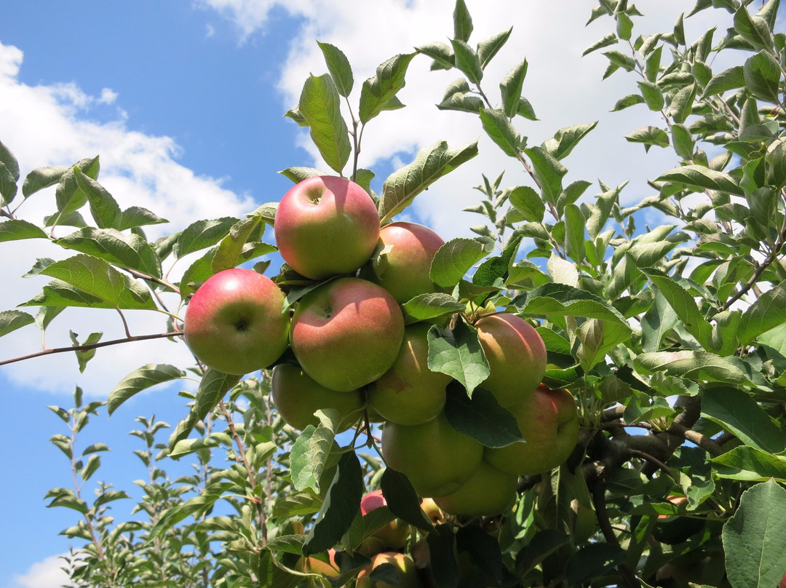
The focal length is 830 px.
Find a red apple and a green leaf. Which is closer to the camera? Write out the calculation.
Red apple: at (346, 333), depth ≈ 52.6 cm
Green leaf: at (92, 285), depth ≈ 58.3 cm
Compare the depths: 52.6 < 58.3
Closer: red apple
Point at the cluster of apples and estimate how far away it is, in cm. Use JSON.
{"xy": [379, 349], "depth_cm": 53.6}
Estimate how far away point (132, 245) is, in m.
0.640
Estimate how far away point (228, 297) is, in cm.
54.2
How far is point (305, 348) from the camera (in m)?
0.539
